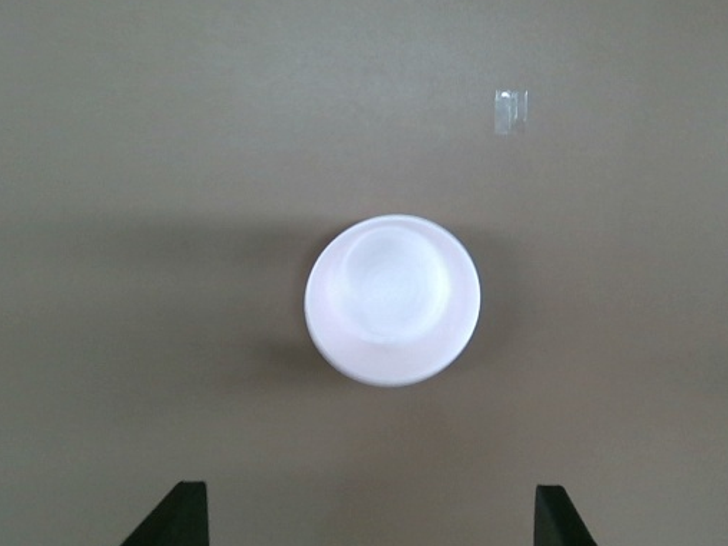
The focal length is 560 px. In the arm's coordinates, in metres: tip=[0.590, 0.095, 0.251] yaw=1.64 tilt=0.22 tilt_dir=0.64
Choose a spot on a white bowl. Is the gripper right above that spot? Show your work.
White bowl: at (393, 290)
Going straight down, the gripper lands at: (352, 280)
Offset right in the picture: about 0.029 m
Offset up in the picture: about -0.009 m
Picture right, in the arm's axes = (cos(yaw), sin(yaw)) = (cos(1.64), sin(1.64)) = (-0.069, 0.998)
Picture up, in the arm's axes = (-sin(yaw), cos(yaw)) = (-0.998, -0.069)
Move = offset right * picture right + offset up * picture up = 0.029 * (-0.069, 0.998) + (-0.009) * (-0.998, -0.069) = (0.007, 0.030) m
Goal = tip + move = (0.590, 0.095) + (0.007, 0.030) = (0.597, 0.125) m
Distance to move = sqrt(0.007^2 + 0.030^2) = 0.031 m
Lined up (within 0.02 m)? 0.031 >= 0.02, so no
